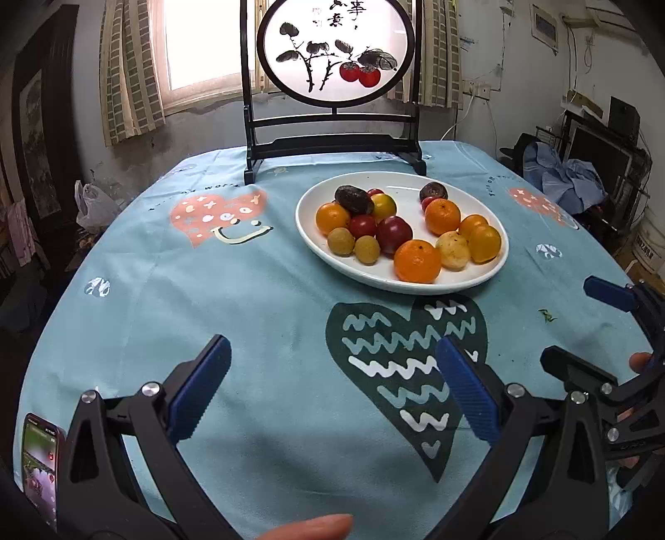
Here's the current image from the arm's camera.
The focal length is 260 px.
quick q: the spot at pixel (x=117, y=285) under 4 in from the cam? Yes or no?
no
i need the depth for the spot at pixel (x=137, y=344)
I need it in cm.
Maybe 17.7 cm.
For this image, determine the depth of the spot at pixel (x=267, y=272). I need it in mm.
About 254 mm.
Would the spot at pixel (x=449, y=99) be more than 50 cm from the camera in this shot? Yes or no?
yes
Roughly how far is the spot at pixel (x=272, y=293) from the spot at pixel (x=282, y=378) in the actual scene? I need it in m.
Roughly 0.085 m.
